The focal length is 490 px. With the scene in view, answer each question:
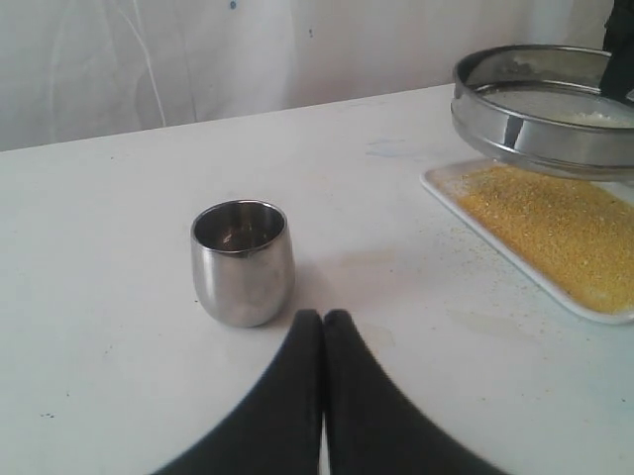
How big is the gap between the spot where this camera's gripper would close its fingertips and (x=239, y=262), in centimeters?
19.9

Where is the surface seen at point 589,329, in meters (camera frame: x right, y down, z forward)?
(0.194, 0.080, 0.349)

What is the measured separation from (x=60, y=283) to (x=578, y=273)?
1.381ft

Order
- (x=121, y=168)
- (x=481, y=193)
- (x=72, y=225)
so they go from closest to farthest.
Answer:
(x=72, y=225), (x=481, y=193), (x=121, y=168)

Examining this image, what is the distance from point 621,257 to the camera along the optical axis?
0.421m

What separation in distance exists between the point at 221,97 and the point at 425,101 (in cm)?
32.1

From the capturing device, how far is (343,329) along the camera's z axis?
0.105 m

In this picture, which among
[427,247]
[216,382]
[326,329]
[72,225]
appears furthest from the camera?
[72,225]

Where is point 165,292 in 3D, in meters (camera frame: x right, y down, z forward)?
(-0.118, 0.061, 0.386)

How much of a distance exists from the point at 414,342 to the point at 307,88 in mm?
554

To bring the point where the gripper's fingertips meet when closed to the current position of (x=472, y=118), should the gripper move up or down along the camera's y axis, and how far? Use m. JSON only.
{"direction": "up", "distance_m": 0.108}

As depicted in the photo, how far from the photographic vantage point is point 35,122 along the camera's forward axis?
0.691m

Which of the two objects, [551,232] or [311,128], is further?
[311,128]

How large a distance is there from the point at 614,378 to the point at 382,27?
0.638 meters

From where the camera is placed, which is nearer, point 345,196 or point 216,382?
point 216,382

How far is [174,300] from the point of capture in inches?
14.88

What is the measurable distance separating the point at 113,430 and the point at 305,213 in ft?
0.873

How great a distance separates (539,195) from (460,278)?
7.08 inches

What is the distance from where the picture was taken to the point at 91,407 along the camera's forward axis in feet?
0.968

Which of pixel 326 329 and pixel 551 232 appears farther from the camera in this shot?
pixel 551 232

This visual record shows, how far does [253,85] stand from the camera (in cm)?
76.9

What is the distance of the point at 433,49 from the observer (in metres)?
0.849

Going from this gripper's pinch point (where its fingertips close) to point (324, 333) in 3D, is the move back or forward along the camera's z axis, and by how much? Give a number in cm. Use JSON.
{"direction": "back", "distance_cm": 1.9}

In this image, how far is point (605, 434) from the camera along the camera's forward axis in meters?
0.275

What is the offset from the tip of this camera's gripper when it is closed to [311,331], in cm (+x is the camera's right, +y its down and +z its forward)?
(-0.3, -0.8, -1.7)

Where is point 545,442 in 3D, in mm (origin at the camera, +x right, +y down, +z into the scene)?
(126, 125, 271)

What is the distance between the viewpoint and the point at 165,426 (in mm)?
283
